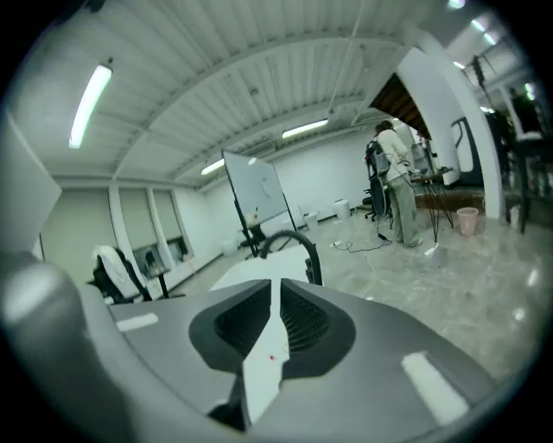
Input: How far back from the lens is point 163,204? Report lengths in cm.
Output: 306.9 centimeters
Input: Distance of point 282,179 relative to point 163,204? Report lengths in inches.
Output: 147.6 inches
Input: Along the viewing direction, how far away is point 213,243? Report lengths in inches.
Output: 171.3 inches
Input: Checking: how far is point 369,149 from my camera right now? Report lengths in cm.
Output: 121.6 centimeters
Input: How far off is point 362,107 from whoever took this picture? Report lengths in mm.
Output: 2385 millimeters
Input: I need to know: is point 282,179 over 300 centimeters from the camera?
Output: yes
